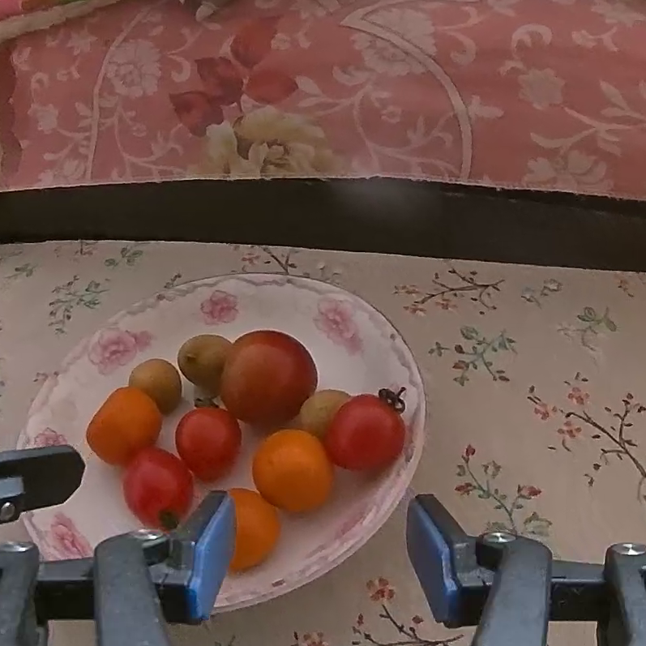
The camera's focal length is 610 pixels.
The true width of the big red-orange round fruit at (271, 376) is 40 millimetres.
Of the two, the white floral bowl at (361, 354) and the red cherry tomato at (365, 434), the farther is the white floral bowl.
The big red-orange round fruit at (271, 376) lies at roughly 254 millimetres from the camera.
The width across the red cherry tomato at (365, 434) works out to 31 millimetres.
